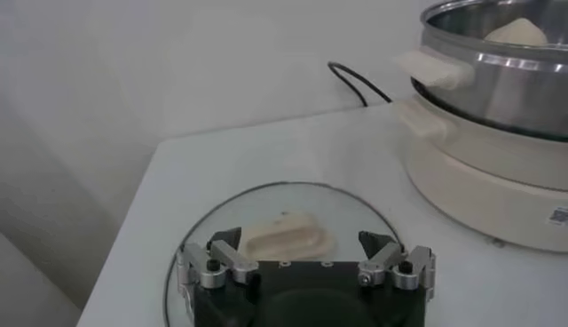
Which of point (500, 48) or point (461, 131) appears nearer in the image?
point (500, 48)

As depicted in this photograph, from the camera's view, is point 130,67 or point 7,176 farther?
point 7,176

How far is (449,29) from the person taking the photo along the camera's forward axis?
1.285 ft

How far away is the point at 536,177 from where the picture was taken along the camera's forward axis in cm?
27.5

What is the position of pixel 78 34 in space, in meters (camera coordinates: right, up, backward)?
(-0.352, 0.221, -0.491)

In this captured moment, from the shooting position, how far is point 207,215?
42.0 centimetres

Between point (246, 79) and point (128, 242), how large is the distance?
347mm

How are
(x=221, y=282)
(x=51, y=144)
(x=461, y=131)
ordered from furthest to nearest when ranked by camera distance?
1. (x=51, y=144)
2. (x=461, y=131)
3. (x=221, y=282)

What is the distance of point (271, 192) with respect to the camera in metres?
0.438

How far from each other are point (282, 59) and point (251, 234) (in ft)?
1.189

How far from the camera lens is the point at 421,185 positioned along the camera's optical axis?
0.396 meters

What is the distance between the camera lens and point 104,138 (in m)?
0.599

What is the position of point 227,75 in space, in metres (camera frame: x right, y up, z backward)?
(-0.110, 0.169, -0.557)

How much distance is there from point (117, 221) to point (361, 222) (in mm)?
627

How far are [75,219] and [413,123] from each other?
783mm

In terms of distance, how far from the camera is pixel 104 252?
30.72 inches

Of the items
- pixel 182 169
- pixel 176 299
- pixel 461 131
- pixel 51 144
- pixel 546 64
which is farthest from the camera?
pixel 51 144

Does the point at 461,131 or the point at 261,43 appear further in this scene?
the point at 261,43

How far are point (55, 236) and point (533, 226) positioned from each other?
955mm

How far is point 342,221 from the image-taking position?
38.2 cm

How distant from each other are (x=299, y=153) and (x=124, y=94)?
1.162 ft

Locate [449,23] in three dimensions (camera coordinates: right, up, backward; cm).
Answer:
(22.1, 19.0, -38.9)

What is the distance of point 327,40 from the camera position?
21.10 inches
